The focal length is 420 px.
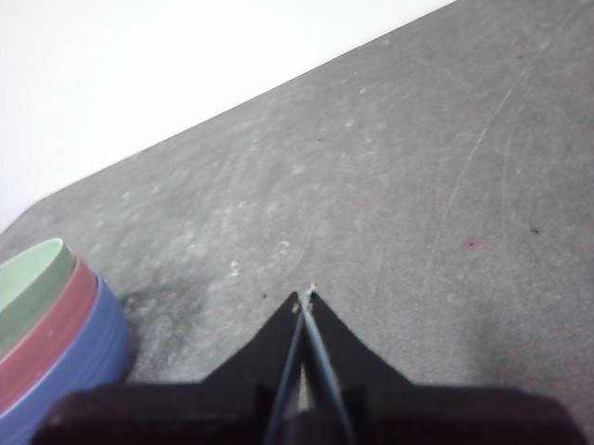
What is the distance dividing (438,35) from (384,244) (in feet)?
1.30

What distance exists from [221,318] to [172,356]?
0.05m

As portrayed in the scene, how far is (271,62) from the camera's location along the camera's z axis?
746mm

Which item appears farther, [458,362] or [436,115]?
[436,115]

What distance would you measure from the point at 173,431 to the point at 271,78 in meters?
0.77

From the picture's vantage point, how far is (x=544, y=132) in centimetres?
31.8

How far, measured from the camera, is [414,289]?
0.880 ft

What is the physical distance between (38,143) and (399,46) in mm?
753

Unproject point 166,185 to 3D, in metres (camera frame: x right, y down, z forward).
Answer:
(-0.199, -0.057, 0.646)

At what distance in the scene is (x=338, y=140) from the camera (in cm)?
47.8

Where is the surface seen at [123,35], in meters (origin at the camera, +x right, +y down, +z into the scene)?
(-0.304, -0.328, 0.746)

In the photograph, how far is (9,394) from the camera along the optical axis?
255 mm

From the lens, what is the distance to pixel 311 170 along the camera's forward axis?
456 millimetres

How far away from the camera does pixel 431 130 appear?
0.40 meters

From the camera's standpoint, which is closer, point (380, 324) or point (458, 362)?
point (458, 362)

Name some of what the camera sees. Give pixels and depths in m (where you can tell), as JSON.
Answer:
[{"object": "red bowl", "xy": [48, 335], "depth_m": 0.272}, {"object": "green bowl", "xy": [29, 279]}]

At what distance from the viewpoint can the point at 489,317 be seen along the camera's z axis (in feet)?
0.75

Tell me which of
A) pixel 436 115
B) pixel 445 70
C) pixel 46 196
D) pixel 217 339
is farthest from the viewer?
pixel 46 196
